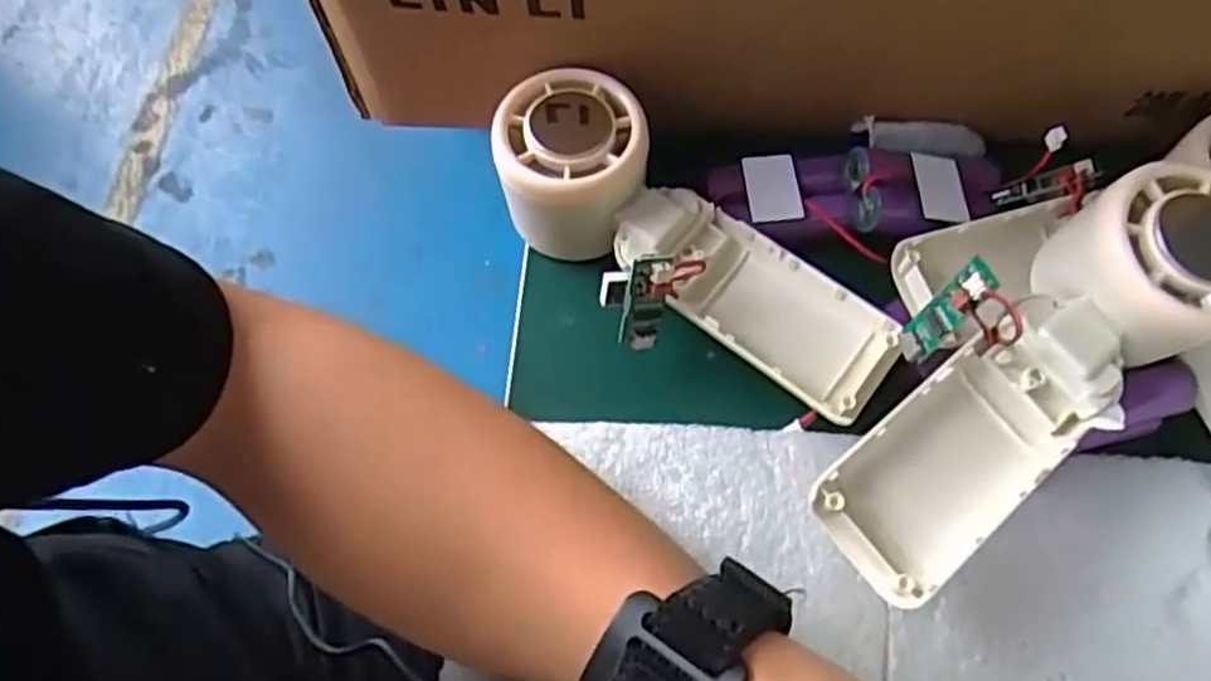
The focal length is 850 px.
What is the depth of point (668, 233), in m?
0.280
